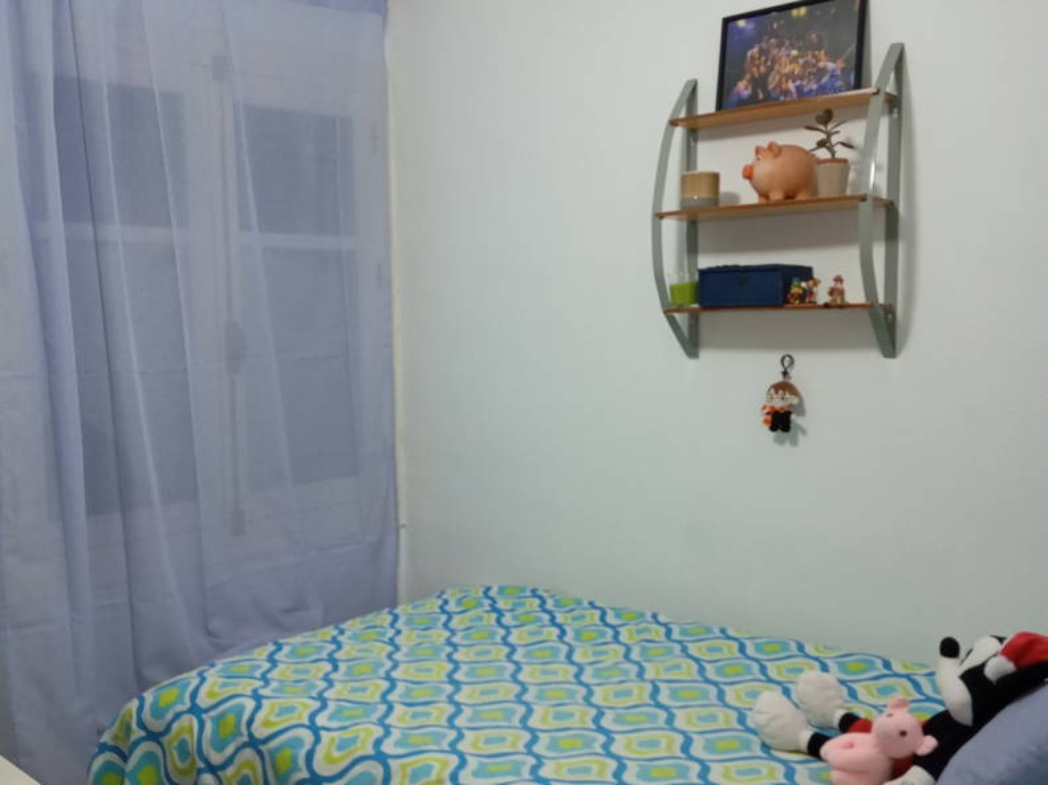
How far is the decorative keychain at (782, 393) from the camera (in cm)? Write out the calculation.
Edge pixels: (793, 356), (764, 426)
True size ≈ 15.1 cm
Size in the image = √((793 - 764)² + (426 - 356)²) = 76 px
Focal length ≈ 1130 px
Depth = focal length · true size / size in the image = 1130 · 15.1 / 76 = 224.5 cm
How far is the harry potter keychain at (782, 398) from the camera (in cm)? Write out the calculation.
Edge pixels: (794, 358), (765, 426)
True size ≈ 14.8 cm
Size in the image = √((794 - 765)² + (426 - 358)²) = 74 px
Depth = focal length · true size / size in the image = 1130 · 14.8 / 74 = 226.0 cm
